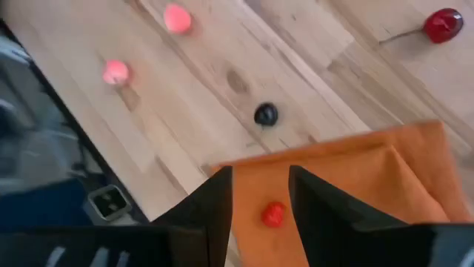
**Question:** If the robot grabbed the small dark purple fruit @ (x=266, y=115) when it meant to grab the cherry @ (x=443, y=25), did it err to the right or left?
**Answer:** left

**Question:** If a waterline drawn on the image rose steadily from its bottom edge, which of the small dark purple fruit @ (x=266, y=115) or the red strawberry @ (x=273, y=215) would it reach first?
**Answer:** the red strawberry

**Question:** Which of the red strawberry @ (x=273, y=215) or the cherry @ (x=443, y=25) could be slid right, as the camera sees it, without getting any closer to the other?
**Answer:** the cherry

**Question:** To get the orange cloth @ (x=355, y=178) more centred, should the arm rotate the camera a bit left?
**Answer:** no

